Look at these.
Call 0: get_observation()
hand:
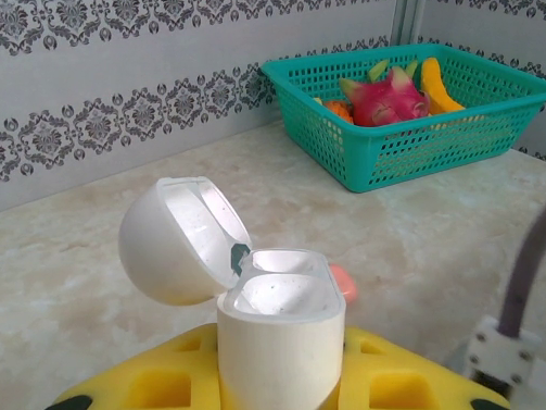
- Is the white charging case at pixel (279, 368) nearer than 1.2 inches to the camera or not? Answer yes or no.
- no
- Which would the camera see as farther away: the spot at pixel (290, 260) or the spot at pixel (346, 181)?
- the spot at pixel (346, 181)
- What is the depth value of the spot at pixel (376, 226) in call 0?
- Looks like 18.9 inches.
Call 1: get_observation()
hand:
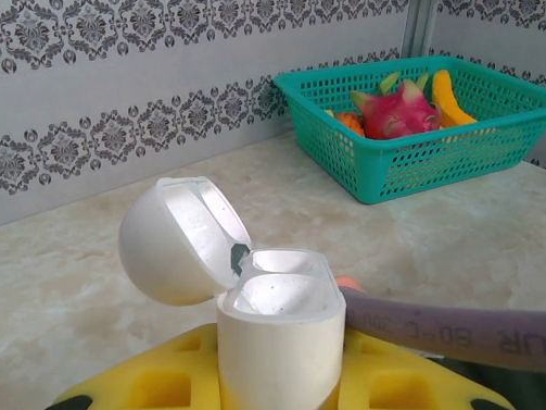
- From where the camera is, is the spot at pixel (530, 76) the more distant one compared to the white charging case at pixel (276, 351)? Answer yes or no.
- yes
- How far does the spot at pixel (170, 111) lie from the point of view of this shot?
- That's 22.3 inches.
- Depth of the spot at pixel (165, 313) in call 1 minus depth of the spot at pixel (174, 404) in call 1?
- The spot at pixel (165, 313) in call 1 sits 12.5 inches further back.
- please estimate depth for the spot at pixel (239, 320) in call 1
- Its depth is about 2.5 inches.
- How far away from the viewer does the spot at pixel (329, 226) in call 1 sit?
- 19.8 inches or so.
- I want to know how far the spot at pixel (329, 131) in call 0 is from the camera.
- Close to 20.0 inches.
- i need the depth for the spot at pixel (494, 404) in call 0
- 2.4 inches.
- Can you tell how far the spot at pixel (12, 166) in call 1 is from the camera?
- Approximately 18.8 inches.
